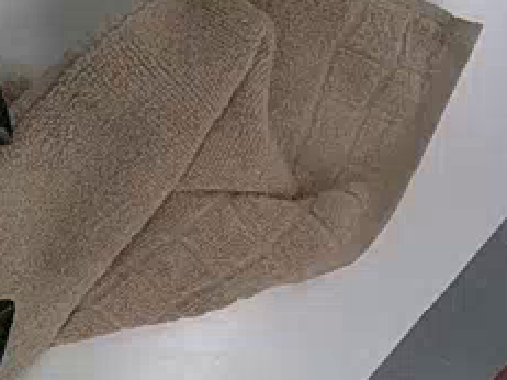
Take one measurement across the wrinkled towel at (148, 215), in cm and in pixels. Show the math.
Real span ≈ 13.9 cm
Endpoints: (93, 43), (181, 317)
Span in the image = √((181 - 93)² + (317 - 43)²) = 288 px
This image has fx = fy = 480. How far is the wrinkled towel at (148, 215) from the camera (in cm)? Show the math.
Distance from the camera = focal length · real span / span in the image = 480 · 13.9 / 288 = 23.2 cm
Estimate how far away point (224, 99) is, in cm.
20.3
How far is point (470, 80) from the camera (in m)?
0.279
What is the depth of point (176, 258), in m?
0.238
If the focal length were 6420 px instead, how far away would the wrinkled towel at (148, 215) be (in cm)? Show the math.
Distance from the camera = focal length · real span / span in the image = 6420 · 13.9 / 288 = 309.9 cm
